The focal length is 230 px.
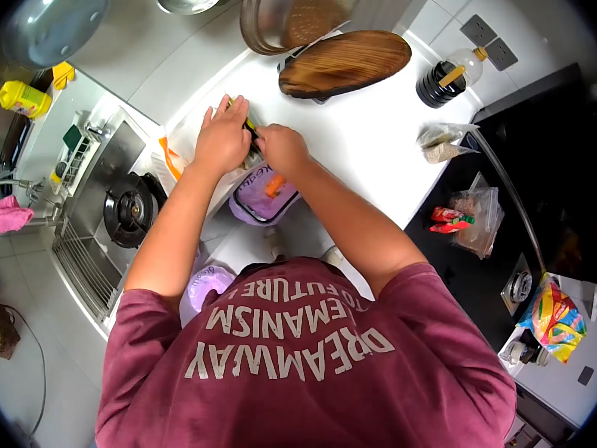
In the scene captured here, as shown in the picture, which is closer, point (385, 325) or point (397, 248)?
point (385, 325)

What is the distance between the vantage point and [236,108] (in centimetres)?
35.3

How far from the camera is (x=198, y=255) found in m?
1.13

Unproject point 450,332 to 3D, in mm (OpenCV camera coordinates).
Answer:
(151, 108, 172)

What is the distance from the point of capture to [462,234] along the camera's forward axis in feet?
1.75

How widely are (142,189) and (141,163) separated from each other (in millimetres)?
179

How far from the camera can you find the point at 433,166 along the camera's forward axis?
0.57 meters

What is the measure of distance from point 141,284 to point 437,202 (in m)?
0.70

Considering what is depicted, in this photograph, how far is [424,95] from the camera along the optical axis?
53.7cm

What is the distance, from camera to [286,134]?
14.52 inches

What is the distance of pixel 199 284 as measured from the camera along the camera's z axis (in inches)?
42.85

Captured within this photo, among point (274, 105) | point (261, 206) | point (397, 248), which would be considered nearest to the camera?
point (397, 248)

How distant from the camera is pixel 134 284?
0.763 feet

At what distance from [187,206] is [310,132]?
37.2 centimetres

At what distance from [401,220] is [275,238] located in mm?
802

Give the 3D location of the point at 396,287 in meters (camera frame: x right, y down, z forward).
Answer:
(0.119, 0.077, 0.253)

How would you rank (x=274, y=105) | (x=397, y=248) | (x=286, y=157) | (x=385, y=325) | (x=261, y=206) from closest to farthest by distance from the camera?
(x=385, y=325), (x=397, y=248), (x=286, y=157), (x=274, y=105), (x=261, y=206)

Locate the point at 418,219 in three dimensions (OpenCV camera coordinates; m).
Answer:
(0.343, -0.012, 0.593)

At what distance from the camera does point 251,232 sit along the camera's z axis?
1.22 meters

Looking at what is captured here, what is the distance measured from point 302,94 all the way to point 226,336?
1.349ft

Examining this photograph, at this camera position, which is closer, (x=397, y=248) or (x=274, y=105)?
(x=397, y=248)

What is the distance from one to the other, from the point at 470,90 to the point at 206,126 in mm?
800
